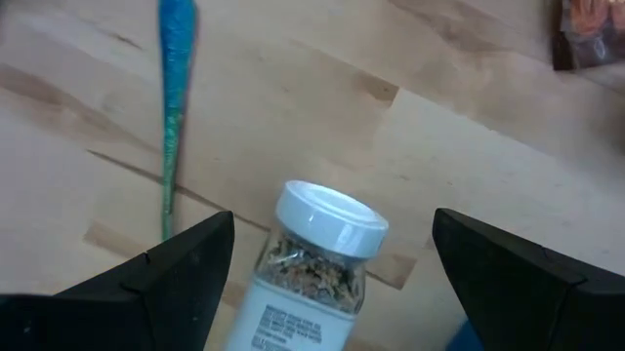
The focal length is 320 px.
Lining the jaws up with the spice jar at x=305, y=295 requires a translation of 13 mm to the left and 25 mm down.
